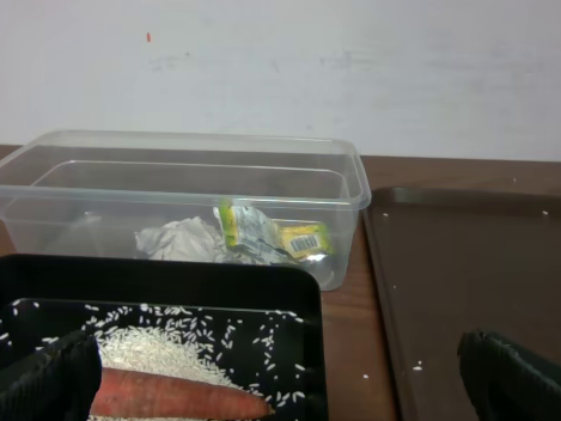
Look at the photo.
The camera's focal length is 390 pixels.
- What's the extra depth of the carrot at pixel (181,395) beyond the surface at (470,360)?
- Approximately 145 millimeters
- What's the camera depth reading for the surface at (360,264)?
- Approximately 384 millimeters
- Could you estimate how far the surface at (339,341) is from the camera?
- Approximately 302 millimeters
- The carrot at pixel (181,395) from the surface at (431,370), distance?
- Approximately 174 millimeters
- How big is the depth gap between the surface at (431,281) and the surface at (313,355)?
- Approximately 83 millimeters
- Camera distance of the surface at (303,316)?
- Approximately 317 millimeters
- At what distance from the camera does the surface at (431,370) appear?
- Approximately 278 millimeters
- If I drew a straight line from the surface at (431,281) to the surface at (360,264), how long would it be?
- Approximately 66 millimeters
